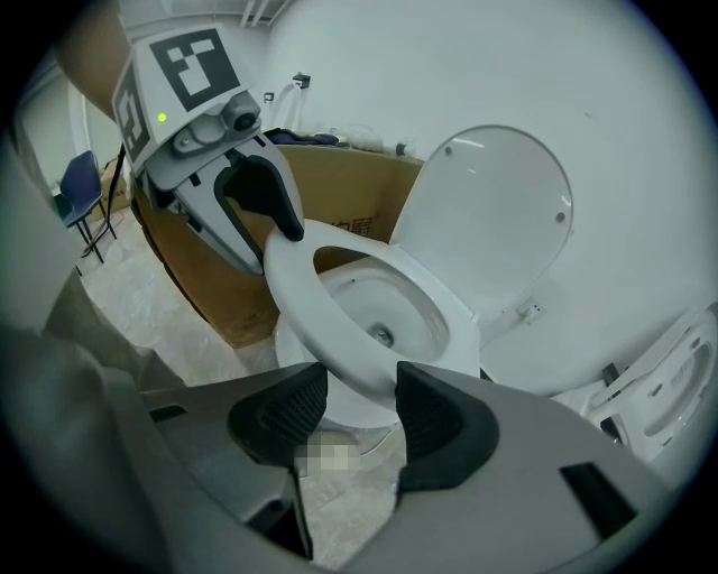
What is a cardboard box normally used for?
It is normally used for packing, storing or shipping things.
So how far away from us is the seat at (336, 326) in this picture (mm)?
approximately 115 millimeters
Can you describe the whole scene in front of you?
I am in a light-walled room facing a toilet, with my gripper's jaws at the near edge of its seat. Another gripper with black-and-white square markers is touching the seat from the far side. There is a large cardboard box behind the toilet and a chair in the background.
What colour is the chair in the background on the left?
Dark blue
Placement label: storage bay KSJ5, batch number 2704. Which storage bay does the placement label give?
Bay KSJ5
